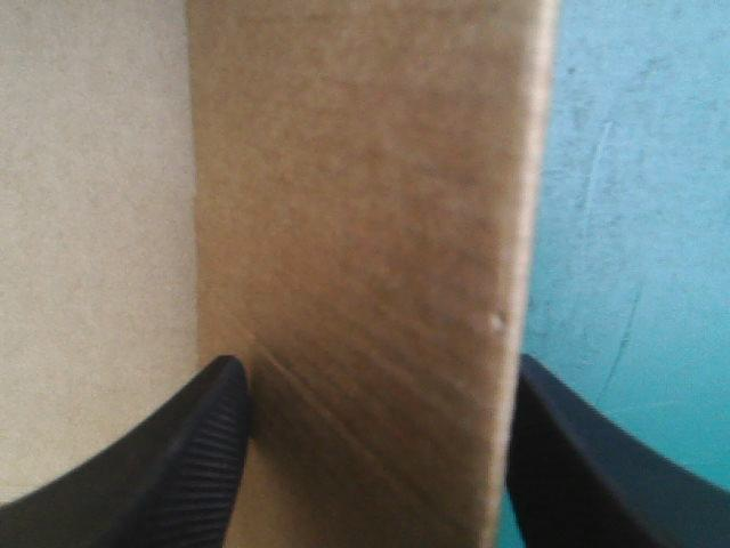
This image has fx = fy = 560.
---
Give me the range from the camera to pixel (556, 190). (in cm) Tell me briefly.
Roughly 16.5 cm from the viewpoint.
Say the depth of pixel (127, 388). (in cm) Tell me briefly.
It's about 18.5 cm away.
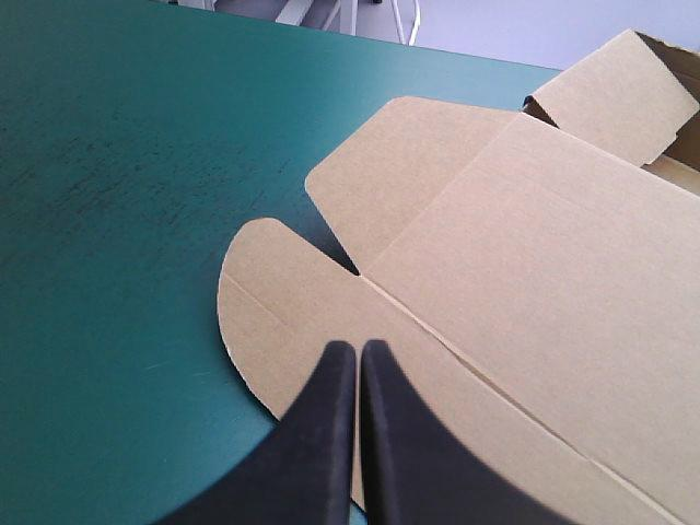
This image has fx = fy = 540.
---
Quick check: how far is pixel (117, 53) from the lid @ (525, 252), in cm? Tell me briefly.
The distance is about 52.8 cm.
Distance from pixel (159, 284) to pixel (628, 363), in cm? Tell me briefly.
Roughly 30.5 cm.
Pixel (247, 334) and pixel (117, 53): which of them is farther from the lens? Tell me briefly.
That would be pixel (117, 53).
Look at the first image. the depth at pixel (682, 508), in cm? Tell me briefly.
The camera is 6.7 cm from pixel (682, 508).
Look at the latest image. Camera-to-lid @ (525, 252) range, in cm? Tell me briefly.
The depth is 34.4 cm.
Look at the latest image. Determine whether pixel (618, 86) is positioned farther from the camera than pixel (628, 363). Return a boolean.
True
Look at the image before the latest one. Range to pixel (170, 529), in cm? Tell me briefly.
Looks like 7.9 cm.
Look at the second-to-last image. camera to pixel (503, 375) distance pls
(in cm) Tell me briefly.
7.4 cm, roughly.
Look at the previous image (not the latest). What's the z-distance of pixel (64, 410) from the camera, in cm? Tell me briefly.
Looks like 18.7 cm.
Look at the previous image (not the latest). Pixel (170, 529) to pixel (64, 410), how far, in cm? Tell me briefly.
Roughly 13.1 cm.
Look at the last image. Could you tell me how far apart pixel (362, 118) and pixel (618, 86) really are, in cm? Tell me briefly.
Roughly 24.0 cm.
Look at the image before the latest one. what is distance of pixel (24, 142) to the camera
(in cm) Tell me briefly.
Roughly 17.0 cm from the viewpoint.
